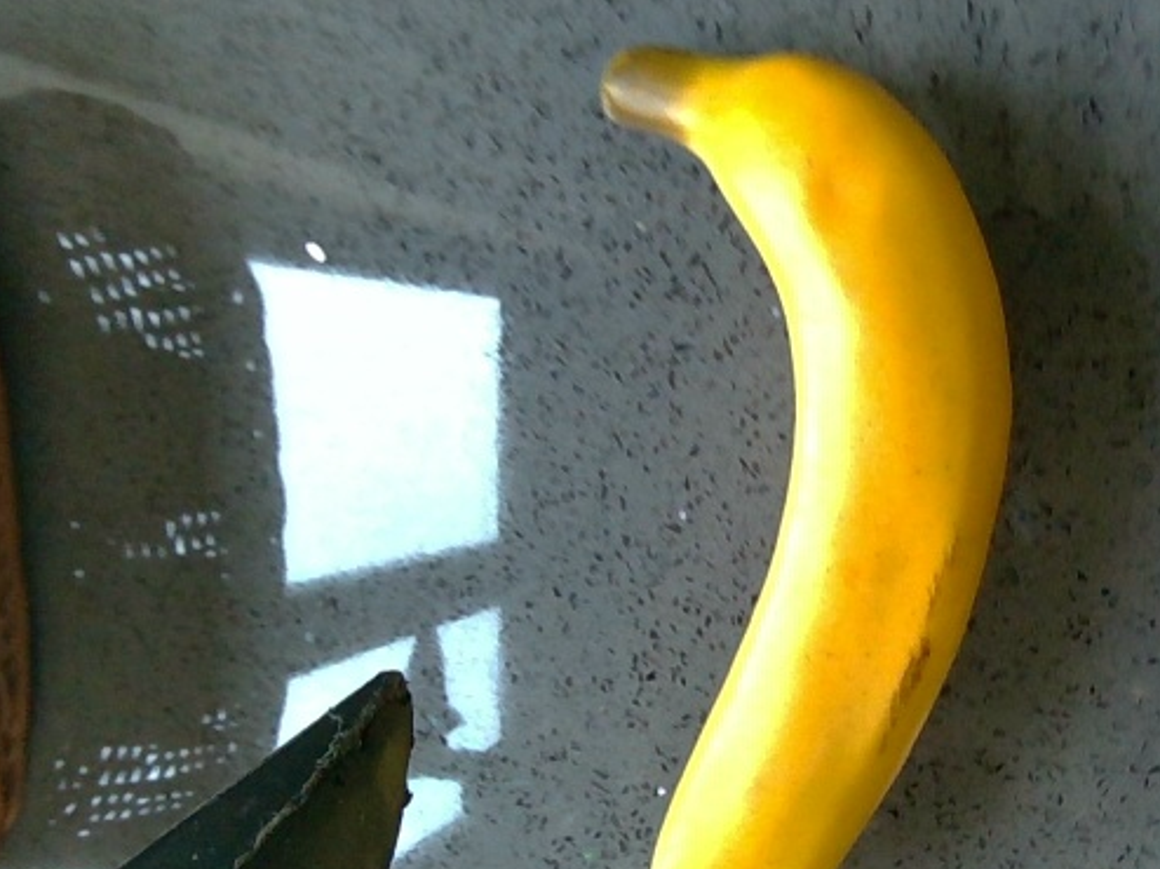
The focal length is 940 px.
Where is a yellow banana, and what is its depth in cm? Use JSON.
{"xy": [851, 203], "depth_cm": 15.9}
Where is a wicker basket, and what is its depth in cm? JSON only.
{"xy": [1, 611], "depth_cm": 28.8}
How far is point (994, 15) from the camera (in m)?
0.181
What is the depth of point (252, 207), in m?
0.253
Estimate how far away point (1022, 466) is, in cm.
18.7
